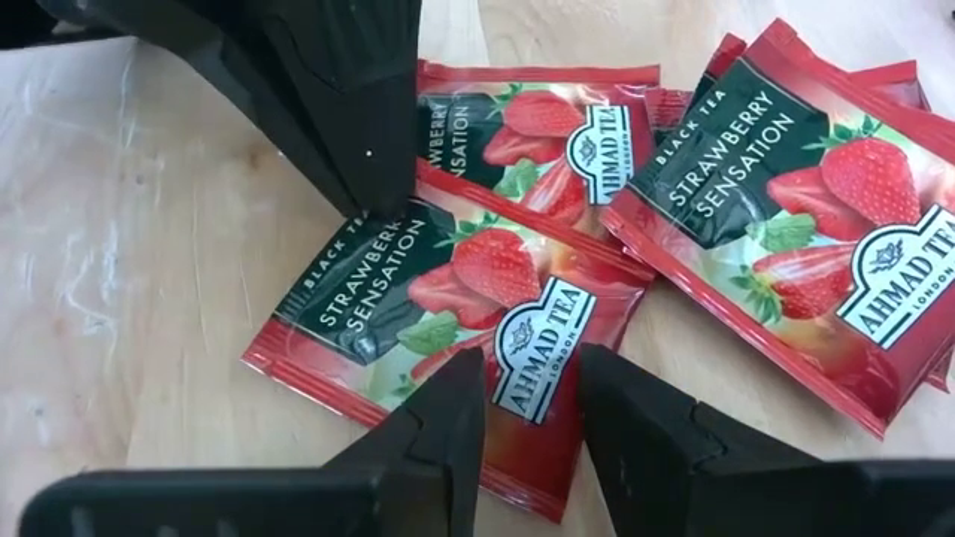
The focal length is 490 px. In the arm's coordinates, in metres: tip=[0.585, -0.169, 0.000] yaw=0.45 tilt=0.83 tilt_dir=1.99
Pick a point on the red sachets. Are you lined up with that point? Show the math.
Red sachets: pixel (446, 299)
Where the gripper would land if lowered vertically: (523, 368)
Gap right in the image ≈ -0.019 m
Gap up in the image ≈ 0.018 m
Image right, in the arm's axes = (cos(yaw), sin(yaw)) = (cos(0.45), sin(0.45)) = (0.900, 0.435)
Image up, in the arm's axes = (-sin(yaw), cos(yaw)) = (-0.435, 0.900)
Move = gap right × image right + gap up × image up = -0.019 × (0.900, 0.435) + 0.018 × (-0.435, 0.900) = (-0.025, 0.008) m
Goal = tip + move = (0.585, -0.169) + (-0.025, 0.008) = (0.560, -0.161) m
Length of the move = √((-0.025)² + 0.008²) = 0.026 m
Lined up (within 0.02 m)? 0.026 ≥ 0.02, so no
